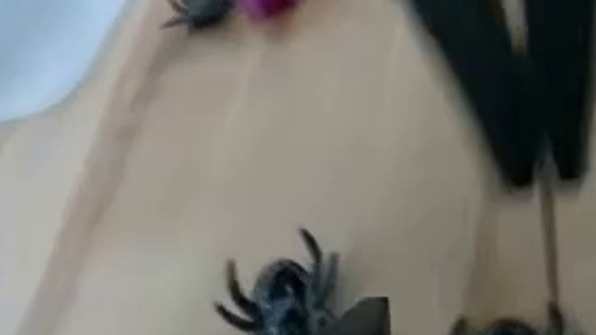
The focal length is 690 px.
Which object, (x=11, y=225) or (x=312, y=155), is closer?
(x=312, y=155)

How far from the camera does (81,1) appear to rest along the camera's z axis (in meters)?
0.255

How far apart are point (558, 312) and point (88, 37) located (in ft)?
0.636

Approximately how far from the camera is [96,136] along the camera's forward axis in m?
0.224

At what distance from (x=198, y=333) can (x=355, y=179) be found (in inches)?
1.92

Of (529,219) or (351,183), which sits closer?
(529,219)

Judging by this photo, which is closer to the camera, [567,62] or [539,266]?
[567,62]

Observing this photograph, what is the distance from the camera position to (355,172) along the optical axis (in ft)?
0.538

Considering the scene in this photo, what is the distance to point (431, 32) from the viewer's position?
84 millimetres

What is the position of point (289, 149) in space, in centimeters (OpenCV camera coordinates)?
(-0.1, -0.4, 18.0)

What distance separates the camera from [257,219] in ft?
0.554

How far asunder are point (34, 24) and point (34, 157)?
0.137 ft

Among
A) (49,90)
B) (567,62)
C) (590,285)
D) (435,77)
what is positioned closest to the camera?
(567,62)

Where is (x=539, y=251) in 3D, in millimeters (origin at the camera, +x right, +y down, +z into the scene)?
(47, 16, 127)

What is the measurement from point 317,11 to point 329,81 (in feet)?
0.119

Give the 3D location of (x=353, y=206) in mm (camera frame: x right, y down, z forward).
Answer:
(13, 9, 157)

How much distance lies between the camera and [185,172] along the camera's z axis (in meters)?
0.193

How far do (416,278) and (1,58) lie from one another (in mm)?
160

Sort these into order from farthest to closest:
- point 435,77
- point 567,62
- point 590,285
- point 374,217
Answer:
1. point 435,77
2. point 374,217
3. point 590,285
4. point 567,62

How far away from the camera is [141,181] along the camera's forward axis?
0.653 ft

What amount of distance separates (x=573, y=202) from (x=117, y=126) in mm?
143

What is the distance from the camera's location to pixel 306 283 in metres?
0.146

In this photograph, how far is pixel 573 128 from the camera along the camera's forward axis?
79mm
